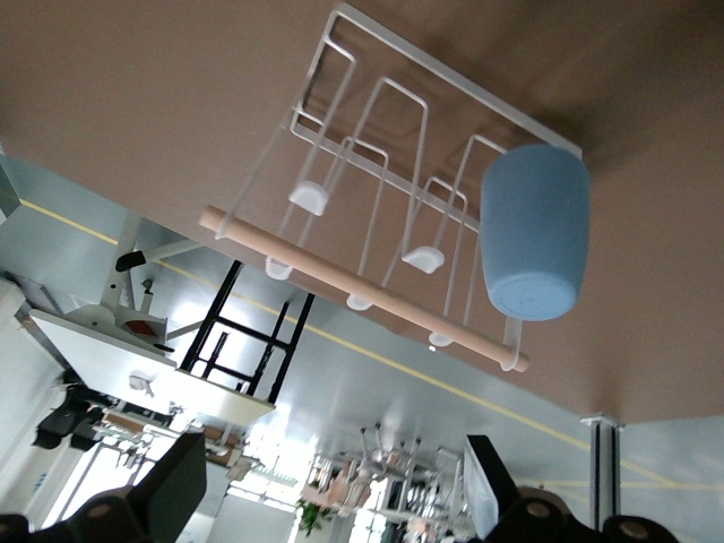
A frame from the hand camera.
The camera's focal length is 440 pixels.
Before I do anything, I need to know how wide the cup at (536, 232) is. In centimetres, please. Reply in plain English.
It measures about 6.8 cm.
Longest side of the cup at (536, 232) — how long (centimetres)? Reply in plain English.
11.6 cm end to end.
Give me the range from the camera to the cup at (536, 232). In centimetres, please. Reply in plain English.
About 26.6 cm from the camera.
